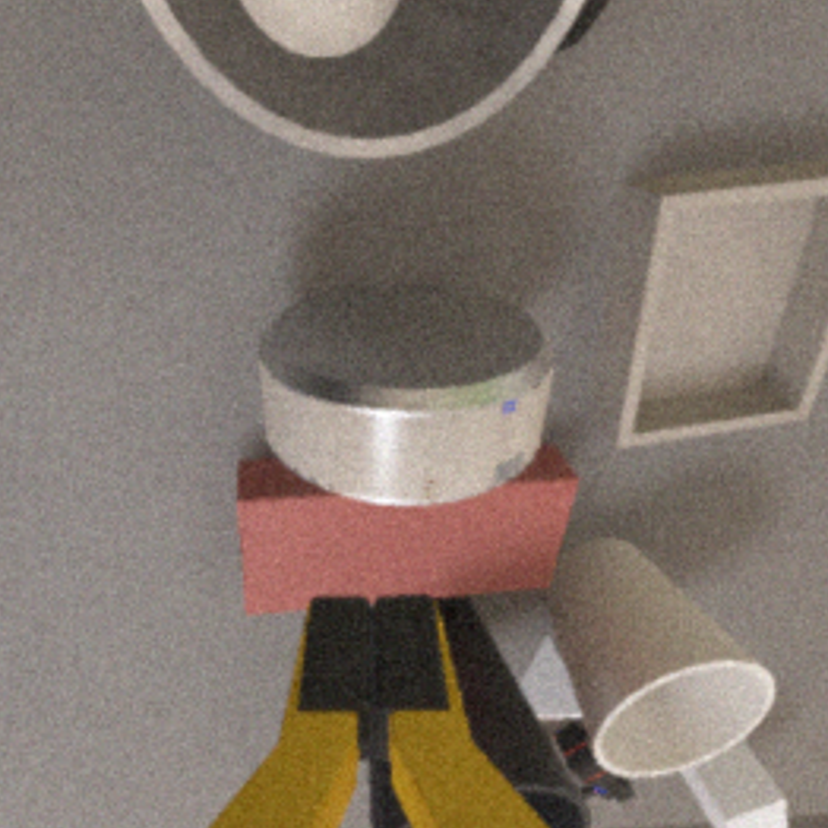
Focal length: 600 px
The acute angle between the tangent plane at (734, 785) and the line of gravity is 0 deg.
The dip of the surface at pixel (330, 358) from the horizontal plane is 90 deg.
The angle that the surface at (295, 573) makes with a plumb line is 90 deg.
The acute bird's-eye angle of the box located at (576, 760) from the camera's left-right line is 55 deg.
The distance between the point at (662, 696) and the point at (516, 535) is 0.118 m.
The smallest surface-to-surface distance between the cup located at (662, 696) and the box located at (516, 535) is 0.016 m.
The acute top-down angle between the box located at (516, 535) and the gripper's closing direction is 4 deg.
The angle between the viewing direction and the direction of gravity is 34 deg.
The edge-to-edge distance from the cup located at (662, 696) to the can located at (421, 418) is 0.114 m.
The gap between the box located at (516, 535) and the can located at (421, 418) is 0.037 m.
